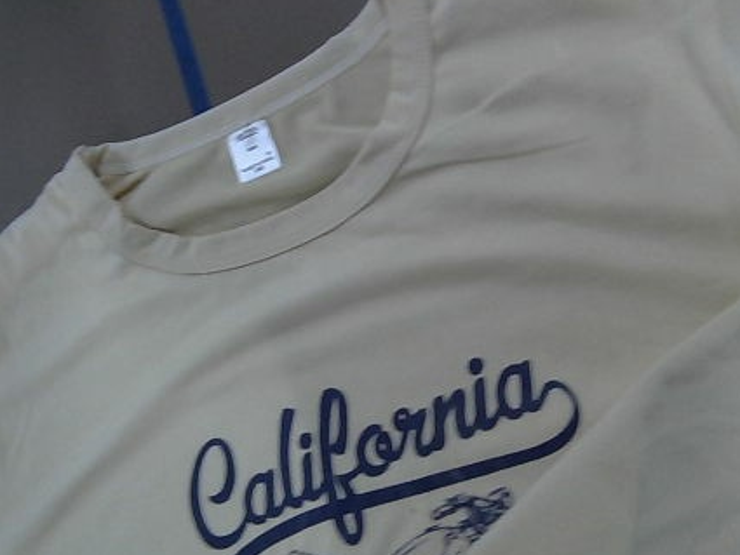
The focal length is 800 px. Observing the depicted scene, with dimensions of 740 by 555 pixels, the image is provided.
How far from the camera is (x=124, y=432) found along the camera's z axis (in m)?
0.375

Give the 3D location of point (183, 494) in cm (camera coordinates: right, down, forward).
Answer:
(-8.4, 9.9, 36.0)

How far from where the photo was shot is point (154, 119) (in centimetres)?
38.8

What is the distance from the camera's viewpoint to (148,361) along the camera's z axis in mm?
375

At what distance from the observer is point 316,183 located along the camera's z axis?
35.7 centimetres

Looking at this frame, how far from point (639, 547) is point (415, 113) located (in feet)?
0.624

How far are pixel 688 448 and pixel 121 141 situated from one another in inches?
11.32

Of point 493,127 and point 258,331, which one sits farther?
point 258,331

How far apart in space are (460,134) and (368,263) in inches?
2.61

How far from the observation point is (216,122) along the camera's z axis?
37.5 cm

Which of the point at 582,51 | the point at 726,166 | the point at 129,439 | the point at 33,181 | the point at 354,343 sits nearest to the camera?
the point at 726,166

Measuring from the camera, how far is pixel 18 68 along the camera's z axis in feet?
1.368

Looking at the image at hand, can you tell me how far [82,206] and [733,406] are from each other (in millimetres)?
299

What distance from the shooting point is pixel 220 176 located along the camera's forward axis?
37.2cm

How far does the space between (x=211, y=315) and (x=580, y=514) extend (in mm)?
200

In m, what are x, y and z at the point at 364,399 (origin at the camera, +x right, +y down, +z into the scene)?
(-0.002, 0.052, 0.340)

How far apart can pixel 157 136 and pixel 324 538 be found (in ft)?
0.665

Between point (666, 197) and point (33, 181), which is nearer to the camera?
point (666, 197)

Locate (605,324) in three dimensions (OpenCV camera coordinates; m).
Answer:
(0.089, 0.018, 0.310)

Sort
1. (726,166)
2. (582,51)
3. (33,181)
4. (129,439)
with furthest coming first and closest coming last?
1. (33,181)
2. (129,439)
3. (582,51)
4. (726,166)

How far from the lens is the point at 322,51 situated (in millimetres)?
362

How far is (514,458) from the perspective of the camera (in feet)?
1.034

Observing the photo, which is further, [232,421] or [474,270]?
[232,421]
